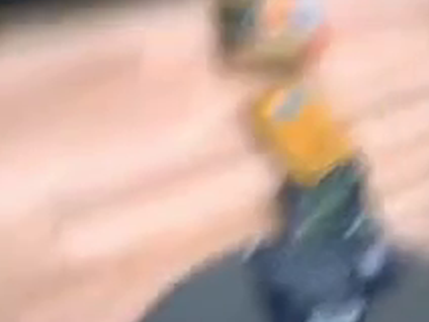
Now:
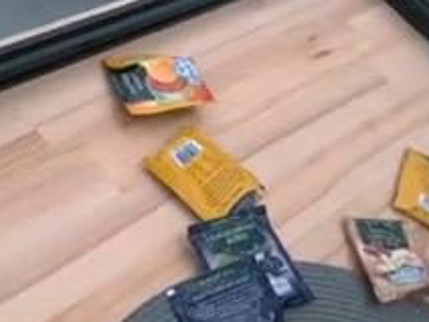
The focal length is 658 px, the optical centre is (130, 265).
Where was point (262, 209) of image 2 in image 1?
[361, 178]
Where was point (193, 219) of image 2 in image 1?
[284, 178]
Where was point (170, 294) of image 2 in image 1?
[251, 249]
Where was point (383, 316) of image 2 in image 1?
out of view
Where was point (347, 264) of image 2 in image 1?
out of view
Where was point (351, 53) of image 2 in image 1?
out of view
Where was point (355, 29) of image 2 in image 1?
out of view
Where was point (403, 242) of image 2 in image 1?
out of view
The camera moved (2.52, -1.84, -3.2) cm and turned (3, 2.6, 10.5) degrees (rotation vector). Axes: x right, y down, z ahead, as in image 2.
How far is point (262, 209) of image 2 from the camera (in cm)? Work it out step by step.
Same point in image 1: (361, 178)
Lens distortion: small
With the camera's turn undone = (361, 178) rotated by (-3, -2.6, -10.5) degrees = (311, 177)
Shift in x = 311 − 262 = 49 px
Pixels from centre = 311 − 130 = 181 px
Depth = (focal length × move right − pixels from centre × move ahead) / shift = (658 × 2.52 − 181 × (-3.2)) / 49 = (1658.16 − (-579.2)) / 49 = 2237.36 / 49 = 45.7 cm
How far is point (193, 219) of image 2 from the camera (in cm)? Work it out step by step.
Same point in image 1: (284, 178)
Lens distortion: small
With the camera's turn undone = (284, 178) rotated by (-3, -2.6, -10.5) degrees = (237, 190)
Shift in x = 237 − 193 = 44 px
Pixels from centre = 237 − 130 = 107 px
Depth = (focal length × move right − pixels from centre × move ahead) / shift = (658 × 2.52 − 107 × (-3.2)) / 44 = (1658.16 − (-342.4)) / 44 = 2000.56 / 44 = 45.5 cm
